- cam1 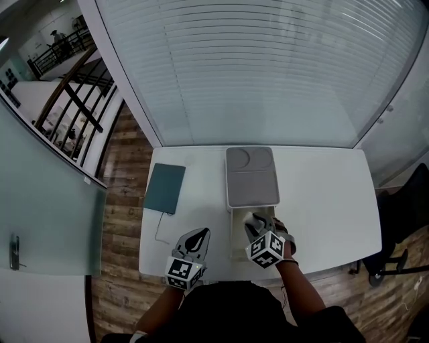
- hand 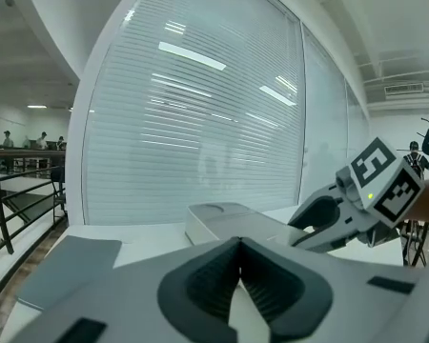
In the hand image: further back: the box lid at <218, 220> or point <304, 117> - Point <304, 117>.
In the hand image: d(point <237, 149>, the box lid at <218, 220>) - 0.340 metres.
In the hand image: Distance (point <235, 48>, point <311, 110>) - 0.682 metres.
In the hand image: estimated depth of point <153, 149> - 0.465 metres.
